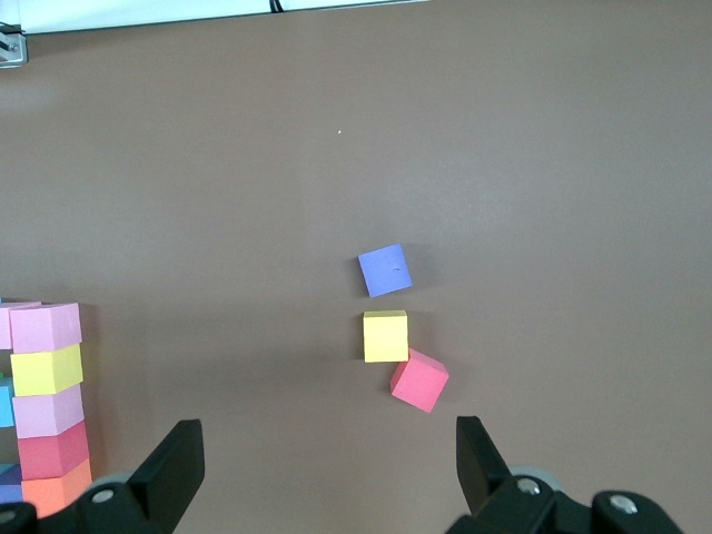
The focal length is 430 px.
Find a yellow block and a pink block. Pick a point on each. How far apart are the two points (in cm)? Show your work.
Yellow block: at (384, 327), depth ≈ 58.6 cm
Pink block: at (418, 378), depth ≈ 59.3 cm
Gap in the image plane ≈ 8.6 cm
Depth gap = 59.3 − 58.6 = 0.7 cm
Straight-line distance = √(gap in the image plane² + depth gap²) = √(8.6² + 0.7²) = 8.6 cm
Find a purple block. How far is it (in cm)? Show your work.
Position in the image: (42, 416)
Edges: (45, 395), (53, 436)
Span in pixels = √((53 − 45)² + (436 − 395)²) = 42 px
Physical span ≈ 6.0 cm
Depth = focal length × physical span ÷ span in pixels = 430 × 6.0 ÷ 42 = 61.4 cm
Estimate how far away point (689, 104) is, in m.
0.600
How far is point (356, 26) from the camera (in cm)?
61.9
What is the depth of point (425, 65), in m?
0.617
